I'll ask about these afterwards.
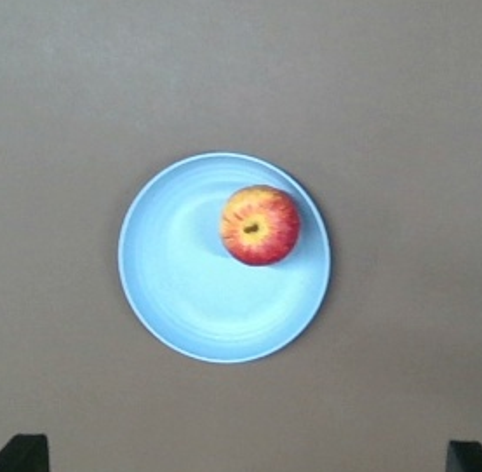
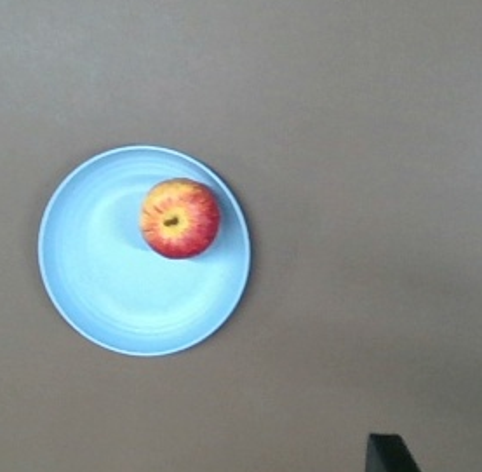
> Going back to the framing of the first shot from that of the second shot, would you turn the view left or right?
left
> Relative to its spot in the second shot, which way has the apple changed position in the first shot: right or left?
right
